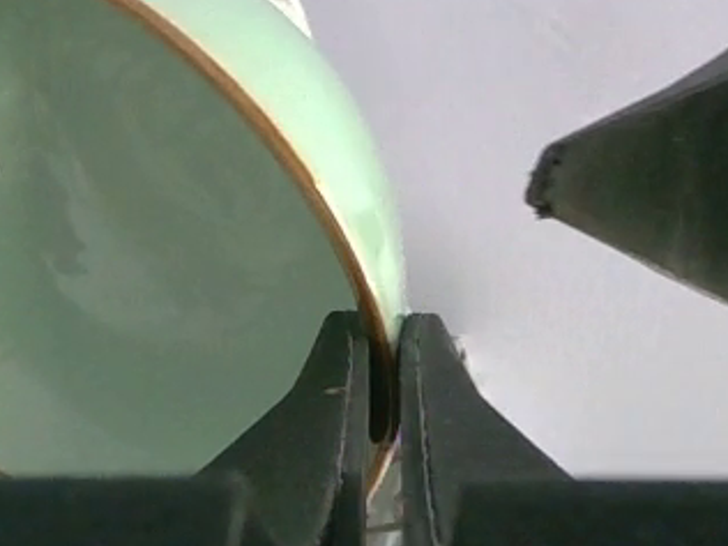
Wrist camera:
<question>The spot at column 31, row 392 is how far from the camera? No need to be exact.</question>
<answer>0.20 meters</answer>
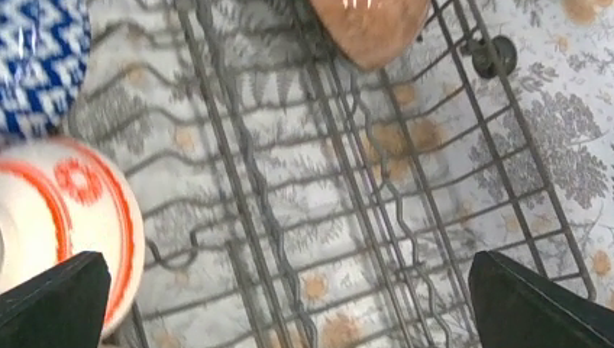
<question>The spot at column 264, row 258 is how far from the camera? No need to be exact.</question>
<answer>0.41 meters</answer>
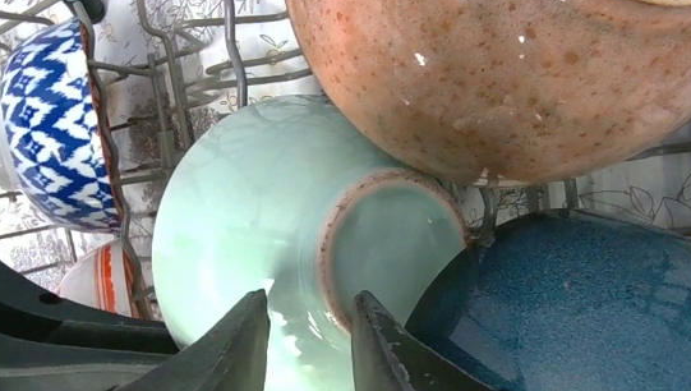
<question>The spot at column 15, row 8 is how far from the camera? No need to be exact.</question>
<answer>0.40 meters</answer>
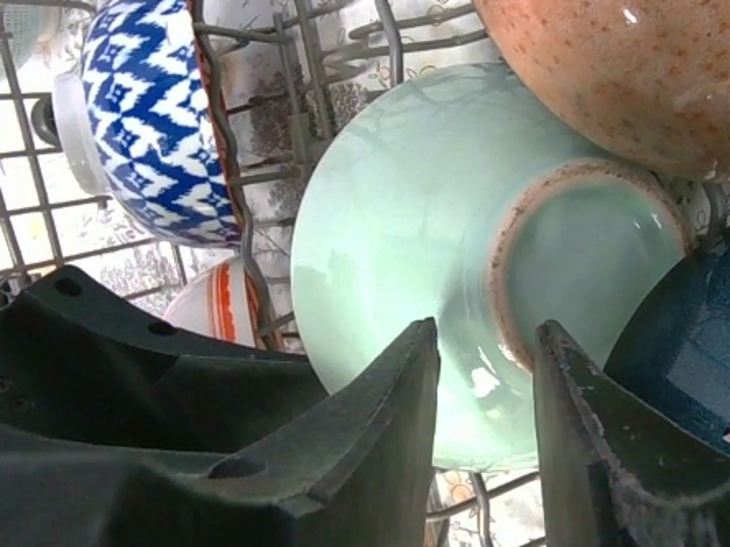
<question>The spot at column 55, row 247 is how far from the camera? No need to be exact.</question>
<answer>0.40 meters</answer>
